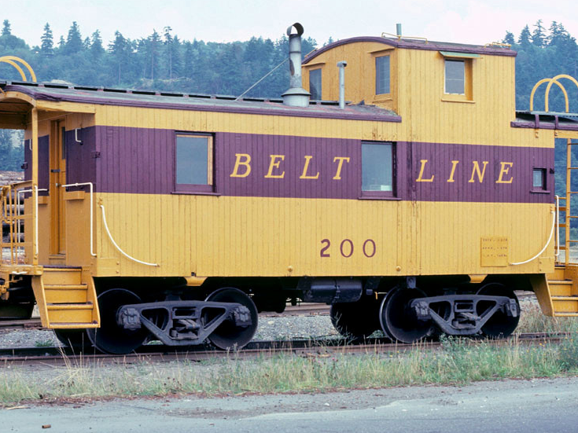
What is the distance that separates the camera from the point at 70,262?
566 inches

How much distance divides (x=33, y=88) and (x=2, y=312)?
3402 mm

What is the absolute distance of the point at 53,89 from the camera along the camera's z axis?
1370 centimetres

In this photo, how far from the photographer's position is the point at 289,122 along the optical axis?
48.5 ft

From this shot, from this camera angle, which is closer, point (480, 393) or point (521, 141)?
point (480, 393)

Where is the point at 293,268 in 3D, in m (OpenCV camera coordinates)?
(0.07, 0.80, 14.85)

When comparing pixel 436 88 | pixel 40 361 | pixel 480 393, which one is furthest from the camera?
pixel 436 88

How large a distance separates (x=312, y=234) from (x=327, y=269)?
62 centimetres

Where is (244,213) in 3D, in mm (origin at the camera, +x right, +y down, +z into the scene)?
(-657, -47, 14465)

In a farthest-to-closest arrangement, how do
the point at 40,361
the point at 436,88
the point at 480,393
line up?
the point at 436,88 > the point at 40,361 > the point at 480,393

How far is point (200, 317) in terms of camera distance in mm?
14256

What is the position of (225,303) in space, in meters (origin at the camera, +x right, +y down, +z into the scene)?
(-0.94, 1.29, 14.31)

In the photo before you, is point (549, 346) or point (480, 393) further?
point (549, 346)

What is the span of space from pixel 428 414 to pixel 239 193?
6142mm

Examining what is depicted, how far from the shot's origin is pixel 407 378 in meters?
11.3

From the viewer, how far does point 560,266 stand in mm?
17198

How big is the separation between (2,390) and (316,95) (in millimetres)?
9857

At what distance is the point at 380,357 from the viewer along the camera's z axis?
43.9ft

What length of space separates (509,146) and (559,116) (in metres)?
1.40

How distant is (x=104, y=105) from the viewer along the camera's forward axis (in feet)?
44.6

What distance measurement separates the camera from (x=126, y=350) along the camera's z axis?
1424cm

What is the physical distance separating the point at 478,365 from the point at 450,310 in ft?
13.9

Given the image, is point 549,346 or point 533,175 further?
point 533,175
